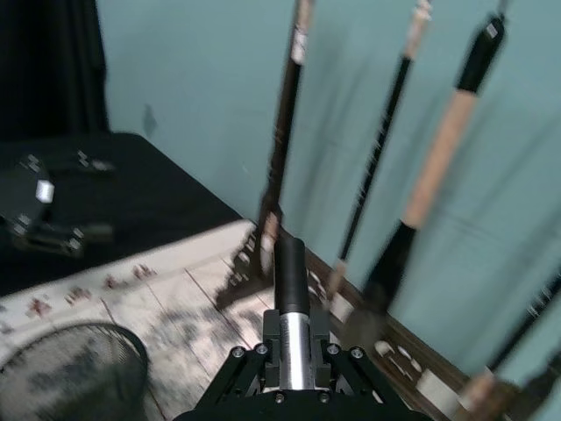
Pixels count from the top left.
How far back from the lens is pixel 254,192, in centimeters? Tell me briefly.
In this image, the depth of pixel 254,192 is roughly 53.2 centimetres.
camera to pixel 135,82 distance pls
In centimeters, please. Tell me briefly.
In camera coordinates, pixel 135,82 has a depth of 70.9 centimetres.
Range to pixel 50,48, in centimeters? Tell me briefly.
The range from the camera to pixel 50,48 is 79.3 centimetres.
Not the pixel distance, the real one: how far is pixel 145,274 from pixel 417,289, in centimeters? Tell me briefly.
From pixel 145,274 to pixel 417,289 it is 30.8 centimetres.
If I'm looking through this camera, how far away is pixel 454,252, in centimeters? Tell me briefly.
The distance between the lens and pixel 454,252 is 33.4 centimetres.
How far from the camera would you say pixel 417,289 is, in centimeters? Tell me briefly.
Pixel 417,289 sits 37.4 centimetres from the camera.
Not the pixel distance, the real one: how far is pixel 454,252 from pixel 31,77, in centimeters? Tell me briefly.
The vector from pixel 454,252 to pixel 31,77 has a length of 94.7 centimetres.
is pixel 145,274 closer than 30 centimetres to the camera
(Y/N)
N
